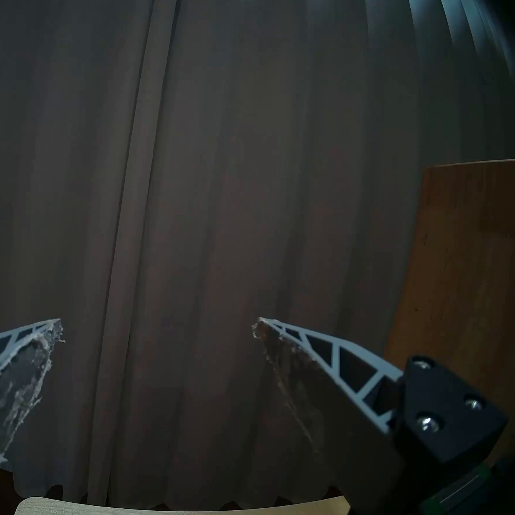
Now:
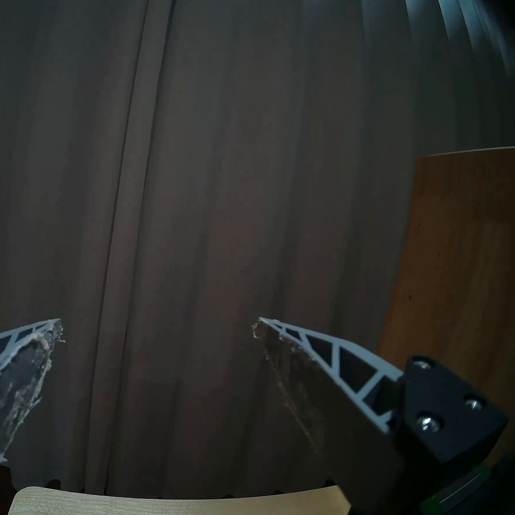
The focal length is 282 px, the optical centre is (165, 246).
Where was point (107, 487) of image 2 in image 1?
[110, 491]
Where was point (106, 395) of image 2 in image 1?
[109, 400]
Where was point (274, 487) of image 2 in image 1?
[276, 493]
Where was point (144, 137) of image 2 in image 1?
[147, 142]
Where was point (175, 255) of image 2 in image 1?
[179, 260]
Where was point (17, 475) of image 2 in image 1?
[19, 480]
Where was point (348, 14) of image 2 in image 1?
[353, 18]
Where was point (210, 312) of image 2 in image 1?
[214, 318]
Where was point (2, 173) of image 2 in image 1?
[6, 178]
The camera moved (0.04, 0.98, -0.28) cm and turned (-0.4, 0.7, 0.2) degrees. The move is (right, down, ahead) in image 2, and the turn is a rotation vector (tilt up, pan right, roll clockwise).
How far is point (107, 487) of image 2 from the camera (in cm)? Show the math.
In image 1: (110, 491)
Lens distortion: too large to triangulate
Estimated depth ≈ 86.6 cm
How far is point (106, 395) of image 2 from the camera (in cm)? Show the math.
In image 1: (109, 400)
Lens distortion: too large to triangulate
Estimated depth ≈ 79.7 cm
